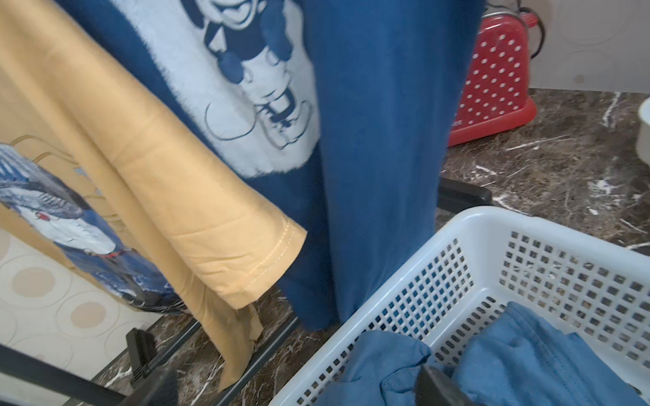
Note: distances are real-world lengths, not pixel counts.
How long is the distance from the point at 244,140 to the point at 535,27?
706mm

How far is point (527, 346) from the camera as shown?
0.259m

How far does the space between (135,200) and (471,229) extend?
341 mm

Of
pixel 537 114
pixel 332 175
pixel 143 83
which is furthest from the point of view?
pixel 537 114

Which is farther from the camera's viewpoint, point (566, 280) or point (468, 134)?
point (468, 134)

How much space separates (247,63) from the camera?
0.172 metres

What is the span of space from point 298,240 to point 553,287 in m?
0.285

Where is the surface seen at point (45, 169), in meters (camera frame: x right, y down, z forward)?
(-0.232, -0.026, 0.214)

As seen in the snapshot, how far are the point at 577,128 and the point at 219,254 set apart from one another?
1.995ft

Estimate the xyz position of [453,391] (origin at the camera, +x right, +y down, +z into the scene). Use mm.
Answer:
(35, 49, 80)

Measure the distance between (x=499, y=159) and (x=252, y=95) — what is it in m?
0.495

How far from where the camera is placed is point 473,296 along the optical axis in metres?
0.376

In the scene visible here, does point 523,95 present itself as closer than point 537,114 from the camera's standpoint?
Yes

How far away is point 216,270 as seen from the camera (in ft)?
0.581

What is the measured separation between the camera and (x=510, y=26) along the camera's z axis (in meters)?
0.468

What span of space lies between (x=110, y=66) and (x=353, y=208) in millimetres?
170

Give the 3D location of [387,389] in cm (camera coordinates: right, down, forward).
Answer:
(5.9, 17.0, 27.3)

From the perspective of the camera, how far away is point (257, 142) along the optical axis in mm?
194

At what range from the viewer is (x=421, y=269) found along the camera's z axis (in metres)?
0.329

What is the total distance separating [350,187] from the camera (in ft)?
0.698

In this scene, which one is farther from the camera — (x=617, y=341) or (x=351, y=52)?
(x=617, y=341)

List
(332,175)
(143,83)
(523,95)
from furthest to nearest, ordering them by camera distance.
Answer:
(523,95) → (332,175) → (143,83)

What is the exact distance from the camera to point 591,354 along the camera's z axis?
28.2 centimetres
